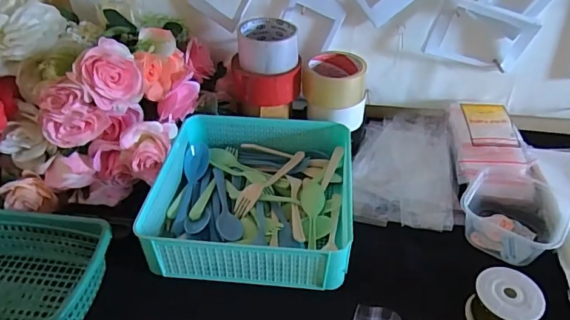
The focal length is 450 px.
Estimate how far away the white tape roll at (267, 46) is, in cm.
65.7
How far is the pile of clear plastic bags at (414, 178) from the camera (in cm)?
69.7
